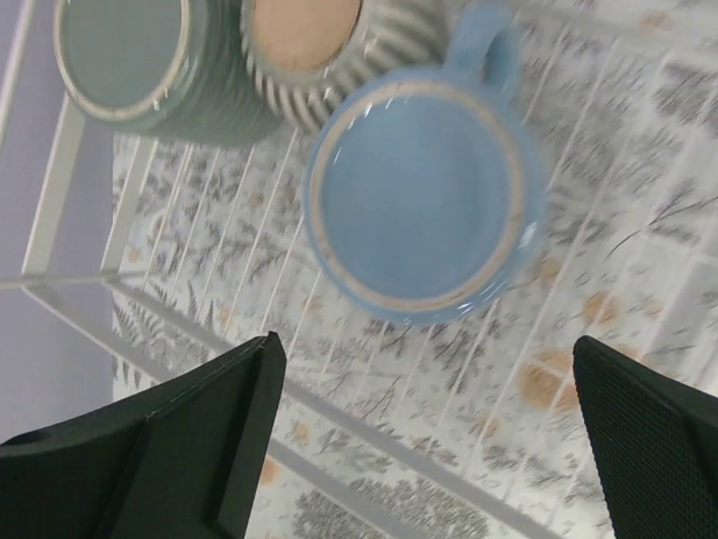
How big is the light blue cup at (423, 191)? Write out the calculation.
Actual size ~ 10.0 cm
Opposite edges: (399, 70), (449, 321)
Size in the image = sqrt((449 - 399)**2 + (321 - 70)**2) = 256 px
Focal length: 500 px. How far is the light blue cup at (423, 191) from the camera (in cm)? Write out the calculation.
Distance from the camera = focal length * actual size / size in the image = 500 * 10.0 / 256 = 19.5 cm
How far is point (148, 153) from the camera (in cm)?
40.0
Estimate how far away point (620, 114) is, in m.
0.291
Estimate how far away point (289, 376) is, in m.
0.379
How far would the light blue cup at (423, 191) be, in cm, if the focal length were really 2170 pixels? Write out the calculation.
Distance from the camera = focal length * actual size / size in the image = 2170 * 10.0 / 256 = 84.8 cm
